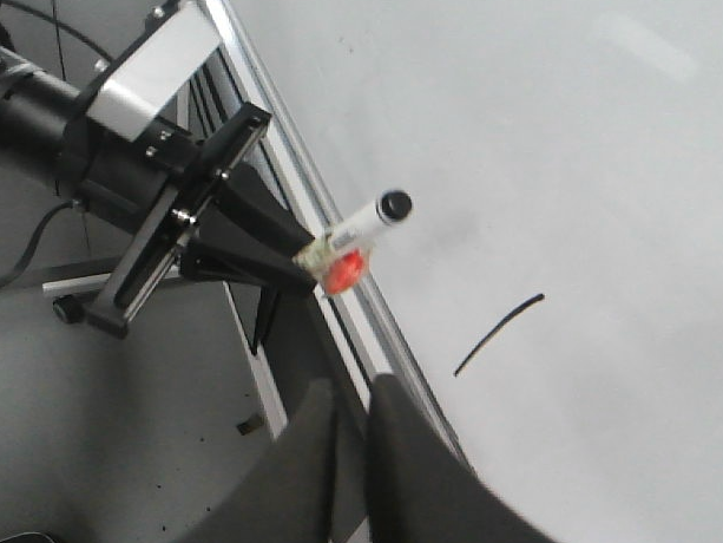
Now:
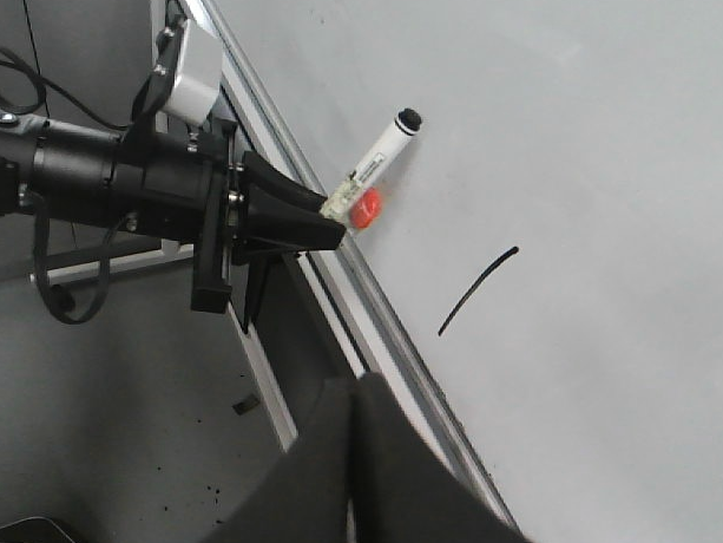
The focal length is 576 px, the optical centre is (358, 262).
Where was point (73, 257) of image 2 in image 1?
[85, 269]
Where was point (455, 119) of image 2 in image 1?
[482, 158]
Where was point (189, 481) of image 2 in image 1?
[188, 501]
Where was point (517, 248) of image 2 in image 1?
[542, 295]
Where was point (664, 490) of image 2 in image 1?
out of view
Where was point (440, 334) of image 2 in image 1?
[456, 375]
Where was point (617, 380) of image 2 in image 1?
[646, 441]
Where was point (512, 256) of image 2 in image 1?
[537, 303]
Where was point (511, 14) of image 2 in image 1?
[545, 56]
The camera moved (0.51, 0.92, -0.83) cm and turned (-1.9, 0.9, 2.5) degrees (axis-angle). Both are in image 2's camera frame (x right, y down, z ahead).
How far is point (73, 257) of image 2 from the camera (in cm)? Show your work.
Match in image 1: (85, 269)
Lens distortion: small
Without the rotation = (85, 269) rotated by (1.9, -0.9, -2.5) degrees = (74, 262)
Parallax in y = 262 - 257 = 5 px, too small to triangulate
Depth by eye: about 126.2 cm
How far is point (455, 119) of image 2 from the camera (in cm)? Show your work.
Match in image 1: (482, 158)
Lens distortion: small
Without the rotation = (482, 158) rotated by (1.9, -0.9, -2.5) degrees = (468, 133)
Parallax in y = 133 - 119 = 14 px
Pixels from centre = 133 - 262 = -129 px
Depth = (focal length * move down - pixels from centre * move ahead) / parallax = (576 * 0.92 - (-129) * (-0.83)) / 14 = (529.92 - 107.07) / 14 = 422.85 / 14 = 30.2 cm
